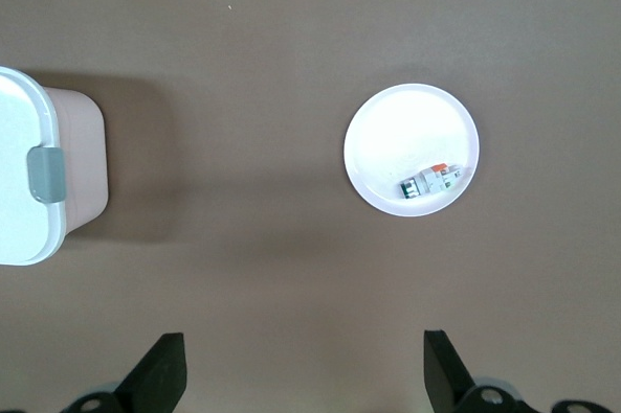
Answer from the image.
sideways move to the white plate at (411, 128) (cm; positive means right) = 12.6
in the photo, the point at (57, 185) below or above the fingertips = above
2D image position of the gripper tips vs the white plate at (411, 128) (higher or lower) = lower
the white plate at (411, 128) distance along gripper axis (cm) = 41.5
